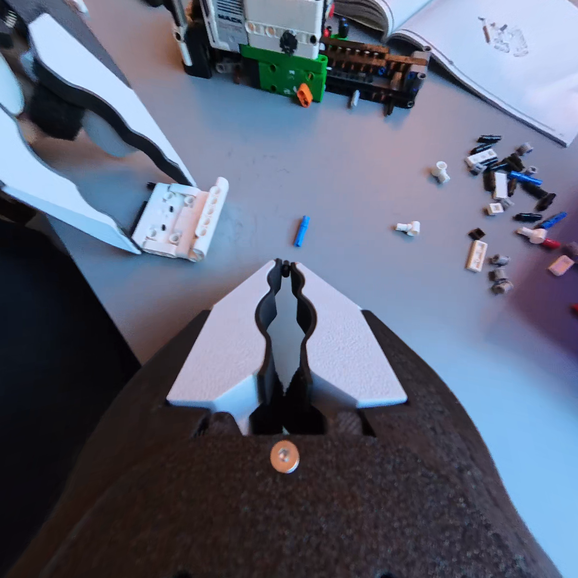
Which has more distance from the camera: the spot at (437, 4) or the spot at (520, 129)?
The spot at (437, 4)
So how far away from us is the spot at (256, 29) in this picture?
18.0 cm
Work out how far the spot at (100, 331) is from the spot at (520, 129).
38.3 cm
Could you work out the distance between the spot at (55, 324) and the spot at (48, 410)?
5.6 cm
